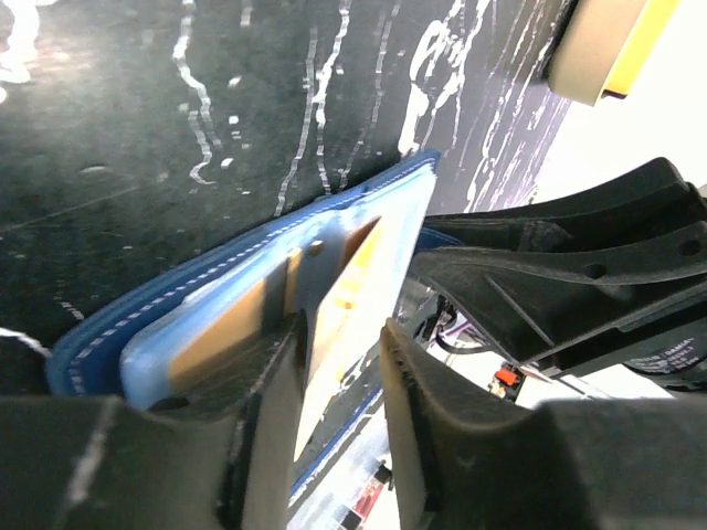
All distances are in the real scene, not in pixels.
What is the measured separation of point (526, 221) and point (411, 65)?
103mm

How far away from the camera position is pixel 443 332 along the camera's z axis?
0.454 meters

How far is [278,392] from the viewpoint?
10.2cm

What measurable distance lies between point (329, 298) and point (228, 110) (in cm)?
7.2

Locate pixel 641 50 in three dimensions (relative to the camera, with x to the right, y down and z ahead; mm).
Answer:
(251, -185, 363)

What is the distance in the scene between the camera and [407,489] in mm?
88

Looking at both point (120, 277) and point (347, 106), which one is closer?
point (120, 277)

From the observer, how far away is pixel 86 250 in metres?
0.074

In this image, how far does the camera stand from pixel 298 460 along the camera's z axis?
28.0 centimetres

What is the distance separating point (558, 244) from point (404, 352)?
143mm

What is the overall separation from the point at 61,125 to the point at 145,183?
0.059ft

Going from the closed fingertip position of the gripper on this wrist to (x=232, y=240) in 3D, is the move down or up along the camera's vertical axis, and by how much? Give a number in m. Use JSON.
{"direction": "up", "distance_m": 0.026}

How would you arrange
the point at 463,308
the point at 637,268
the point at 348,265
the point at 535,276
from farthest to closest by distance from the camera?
1. the point at 463,308
2. the point at 535,276
3. the point at 637,268
4. the point at 348,265

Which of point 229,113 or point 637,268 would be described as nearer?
point 229,113

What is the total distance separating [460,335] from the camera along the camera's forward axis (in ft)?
1.559

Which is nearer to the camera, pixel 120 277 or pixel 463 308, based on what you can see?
pixel 120 277

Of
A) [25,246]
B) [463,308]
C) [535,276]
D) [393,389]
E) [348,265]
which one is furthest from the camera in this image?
[463,308]

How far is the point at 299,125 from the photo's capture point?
0.108 metres

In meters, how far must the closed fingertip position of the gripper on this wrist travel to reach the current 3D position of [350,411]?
0.204

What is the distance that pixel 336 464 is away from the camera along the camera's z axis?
1.233 feet

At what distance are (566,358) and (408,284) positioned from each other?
0.104 meters

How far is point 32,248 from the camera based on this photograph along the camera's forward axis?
0.066 metres

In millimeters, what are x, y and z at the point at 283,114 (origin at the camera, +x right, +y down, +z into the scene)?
(-15, -36, 101)

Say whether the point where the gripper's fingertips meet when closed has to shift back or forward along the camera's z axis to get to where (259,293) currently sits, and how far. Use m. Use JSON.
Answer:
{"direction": "back", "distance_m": 0.035}

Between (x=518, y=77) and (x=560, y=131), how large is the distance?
428 mm

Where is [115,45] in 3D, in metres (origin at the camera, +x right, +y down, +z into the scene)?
(-0.034, -0.032, 0.062)

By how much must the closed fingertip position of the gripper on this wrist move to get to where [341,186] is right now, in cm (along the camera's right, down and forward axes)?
(0.1, -4.6, -0.7)
